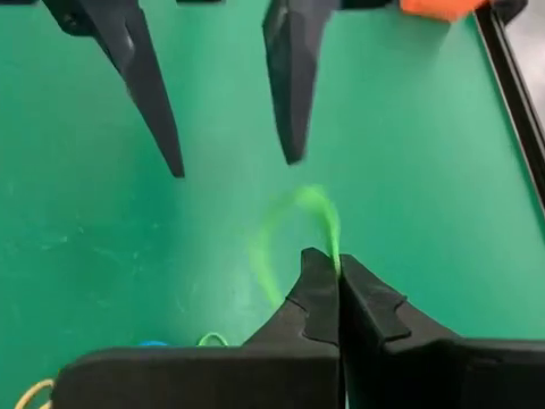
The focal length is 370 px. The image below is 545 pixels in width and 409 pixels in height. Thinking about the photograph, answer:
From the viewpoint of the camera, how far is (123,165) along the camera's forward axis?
0.903 ft

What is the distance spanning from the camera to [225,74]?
1.093 ft

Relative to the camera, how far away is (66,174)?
0.261m

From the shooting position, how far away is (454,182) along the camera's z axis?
37.2 centimetres

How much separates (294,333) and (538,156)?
0.477 metres

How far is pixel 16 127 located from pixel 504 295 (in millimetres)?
429

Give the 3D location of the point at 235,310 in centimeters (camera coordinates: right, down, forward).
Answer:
(-2.5, 7.4, 26.0)

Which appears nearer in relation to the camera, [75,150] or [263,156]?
[75,150]

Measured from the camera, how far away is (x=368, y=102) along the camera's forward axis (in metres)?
0.376

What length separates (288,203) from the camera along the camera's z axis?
30.4 centimetres

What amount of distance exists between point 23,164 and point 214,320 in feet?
0.540

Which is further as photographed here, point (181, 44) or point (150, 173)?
point (181, 44)

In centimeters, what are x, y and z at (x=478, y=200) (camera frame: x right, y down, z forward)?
(21.8, -0.4, 37.3)

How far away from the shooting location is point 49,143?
26.5cm

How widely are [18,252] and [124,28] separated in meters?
0.181

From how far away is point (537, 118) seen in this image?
42.6cm

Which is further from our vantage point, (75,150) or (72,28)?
(75,150)

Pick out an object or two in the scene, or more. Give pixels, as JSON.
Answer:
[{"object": "green rubber band", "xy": [321, 241]}]
